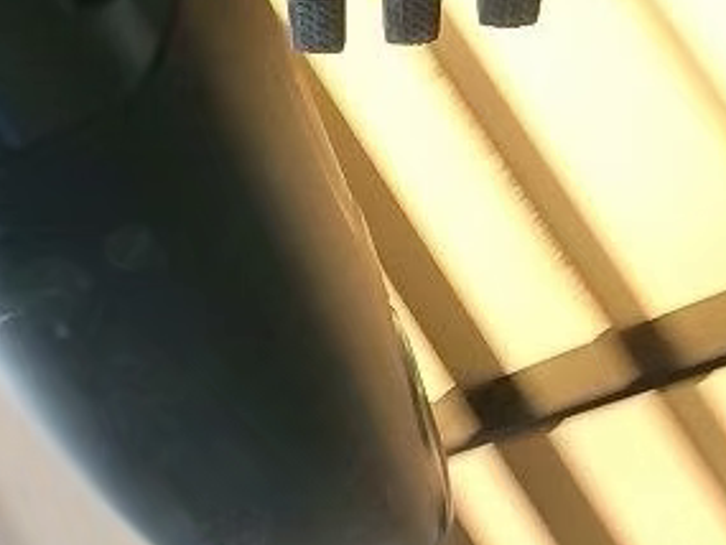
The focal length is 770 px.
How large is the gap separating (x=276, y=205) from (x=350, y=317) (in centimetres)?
1.5

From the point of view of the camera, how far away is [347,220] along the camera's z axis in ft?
0.245

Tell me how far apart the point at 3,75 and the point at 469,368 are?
82.3 centimetres

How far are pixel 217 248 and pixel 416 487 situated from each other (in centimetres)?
4.3

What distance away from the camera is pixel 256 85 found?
60 mm

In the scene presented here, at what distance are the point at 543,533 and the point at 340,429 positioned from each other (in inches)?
33.66

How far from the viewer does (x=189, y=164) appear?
0.057 metres

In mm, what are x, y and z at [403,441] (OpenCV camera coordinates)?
(4, 18, 86)

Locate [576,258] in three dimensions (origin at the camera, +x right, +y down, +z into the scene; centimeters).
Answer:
(20.7, -1.6, 75.5)

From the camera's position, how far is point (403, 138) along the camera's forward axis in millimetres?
783

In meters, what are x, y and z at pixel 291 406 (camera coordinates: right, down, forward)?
(-0.006, 0.012, 0.072)

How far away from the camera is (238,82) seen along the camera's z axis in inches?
2.30

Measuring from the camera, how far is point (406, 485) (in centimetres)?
8.8

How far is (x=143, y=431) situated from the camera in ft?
0.227

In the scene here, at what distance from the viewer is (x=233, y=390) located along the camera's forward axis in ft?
0.225

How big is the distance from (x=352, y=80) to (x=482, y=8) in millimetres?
623

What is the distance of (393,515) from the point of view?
8.8 centimetres
